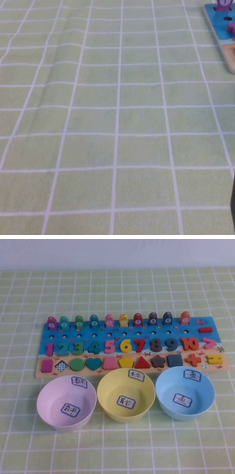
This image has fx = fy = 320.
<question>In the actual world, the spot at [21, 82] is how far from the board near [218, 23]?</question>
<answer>Approx. 30.3 centimetres</answer>
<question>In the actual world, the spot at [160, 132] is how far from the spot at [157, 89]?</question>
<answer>Approx. 7.6 centimetres</answer>
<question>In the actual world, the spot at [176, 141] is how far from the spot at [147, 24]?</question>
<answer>Approx. 26.6 centimetres</answer>
